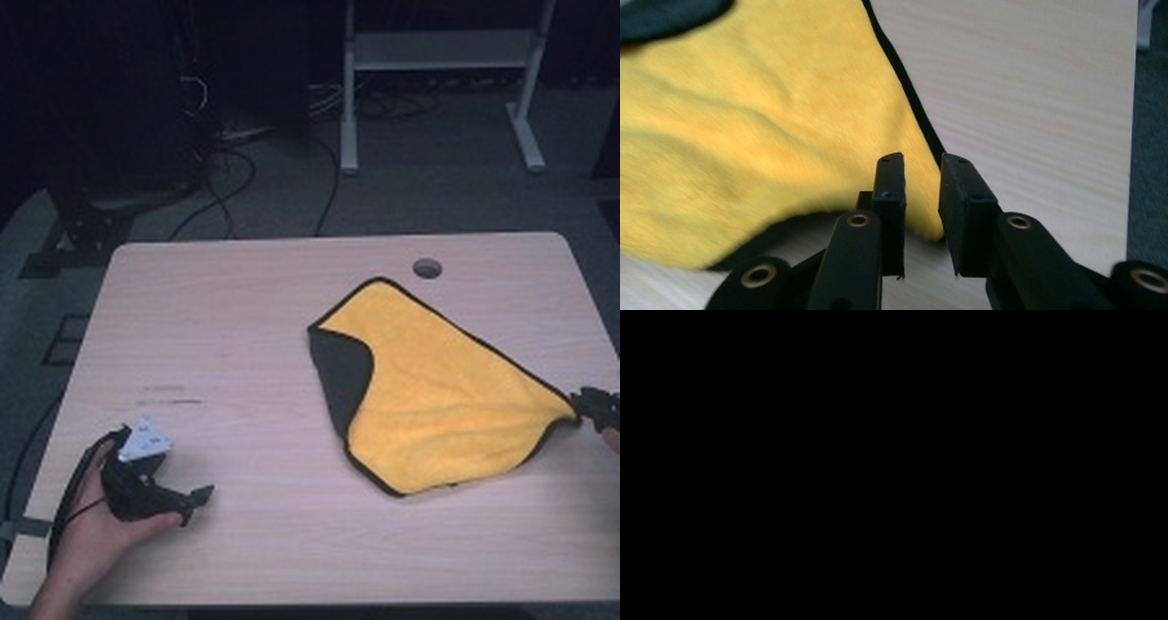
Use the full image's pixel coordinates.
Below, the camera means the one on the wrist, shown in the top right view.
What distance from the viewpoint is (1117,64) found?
0.238 meters

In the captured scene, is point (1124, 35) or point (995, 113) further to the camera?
point (1124, 35)

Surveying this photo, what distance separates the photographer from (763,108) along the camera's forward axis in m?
0.211

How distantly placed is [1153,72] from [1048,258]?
1723 millimetres

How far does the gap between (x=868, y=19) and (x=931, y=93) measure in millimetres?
111

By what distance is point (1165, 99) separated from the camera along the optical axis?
117.8 cm

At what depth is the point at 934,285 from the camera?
145 mm

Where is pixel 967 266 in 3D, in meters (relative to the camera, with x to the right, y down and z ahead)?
(0.021, 0.031, 0.078)

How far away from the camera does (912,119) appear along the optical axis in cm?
20.4

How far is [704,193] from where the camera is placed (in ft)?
0.529

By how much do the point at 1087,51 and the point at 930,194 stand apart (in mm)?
205

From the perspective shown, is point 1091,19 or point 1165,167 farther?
point 1165,167

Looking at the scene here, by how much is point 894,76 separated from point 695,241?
17.2 cm

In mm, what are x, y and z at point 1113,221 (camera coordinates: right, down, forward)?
(129, 39, 163)

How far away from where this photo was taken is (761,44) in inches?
10.00

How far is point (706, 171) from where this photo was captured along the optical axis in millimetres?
170

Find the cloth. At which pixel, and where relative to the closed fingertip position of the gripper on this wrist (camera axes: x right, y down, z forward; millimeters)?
(750, 116), offset (-109, -33, 83)

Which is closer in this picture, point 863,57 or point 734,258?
point 734,258
